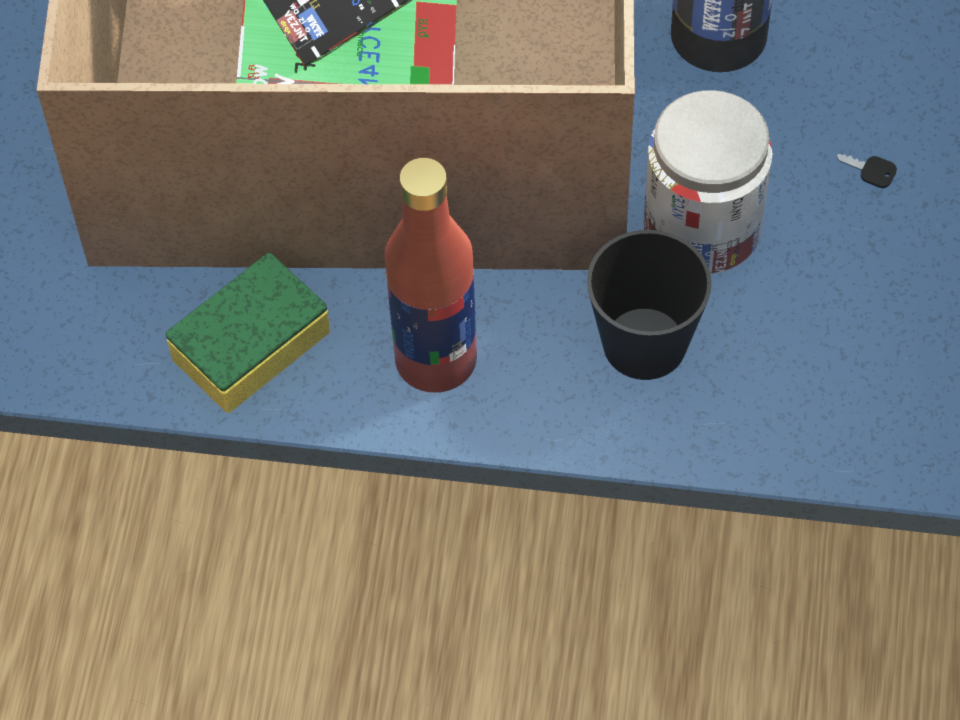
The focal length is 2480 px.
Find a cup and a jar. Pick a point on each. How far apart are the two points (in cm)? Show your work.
Cup: pixel (647, 299), depth ≈ 181.3 cm
Jar: pixel (709, 176), depth ≈ 173.8 cm
Offset across the image ≈ 9.3 cm
Depth offset = 181.3 - 173.8 = 7.5 cm
Straight-line distance = √(offset across the image² + depth offset²) = √(9.3² + 7.5²) = 11.9 cm
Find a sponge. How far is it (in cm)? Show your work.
Location: (248, 332)
Opposite edges: (191, 377), (306, 286)
Span in the image = √((306 - 191)² + (377 - 286)²) = 147 px
True span ≈ 10.6 cm
Depth = focal length × true span / span in the image = 2480 × 10.6 / 147 = 178.8 cm
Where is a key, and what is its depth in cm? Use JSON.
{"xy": [872, 169], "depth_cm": 188.1}
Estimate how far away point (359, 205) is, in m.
1.776
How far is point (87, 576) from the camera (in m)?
2.551
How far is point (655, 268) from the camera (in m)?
1.786
